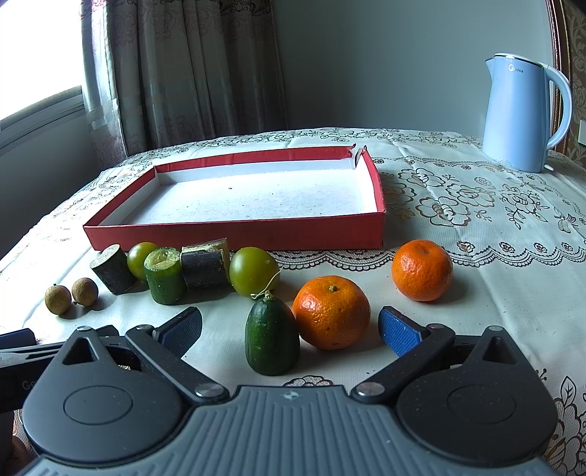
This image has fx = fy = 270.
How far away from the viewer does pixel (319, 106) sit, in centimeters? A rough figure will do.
~117 cm

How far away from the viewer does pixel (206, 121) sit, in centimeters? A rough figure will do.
~89 cm

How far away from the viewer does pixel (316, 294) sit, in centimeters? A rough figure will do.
~14 cm

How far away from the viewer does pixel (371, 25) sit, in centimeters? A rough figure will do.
~84 cm

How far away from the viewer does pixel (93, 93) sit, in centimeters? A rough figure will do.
~60 cm

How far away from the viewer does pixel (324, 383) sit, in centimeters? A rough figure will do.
~13 cm

